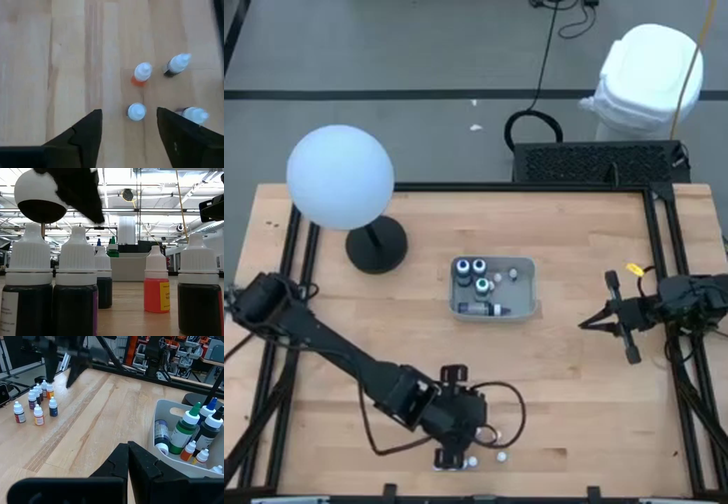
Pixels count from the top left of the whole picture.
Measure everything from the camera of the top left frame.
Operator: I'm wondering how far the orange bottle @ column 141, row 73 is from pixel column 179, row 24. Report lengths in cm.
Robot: 11.4 centimeters
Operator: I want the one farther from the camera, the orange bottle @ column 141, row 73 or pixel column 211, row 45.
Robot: pixel column 211, row 45
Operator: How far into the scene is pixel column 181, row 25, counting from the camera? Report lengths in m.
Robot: 0.214 meters
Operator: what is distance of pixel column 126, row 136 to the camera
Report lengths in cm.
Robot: 18.2 centimeters
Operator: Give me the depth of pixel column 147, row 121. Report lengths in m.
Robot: 0.186 meters
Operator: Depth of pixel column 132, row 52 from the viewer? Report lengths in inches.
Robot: 8.1 inches
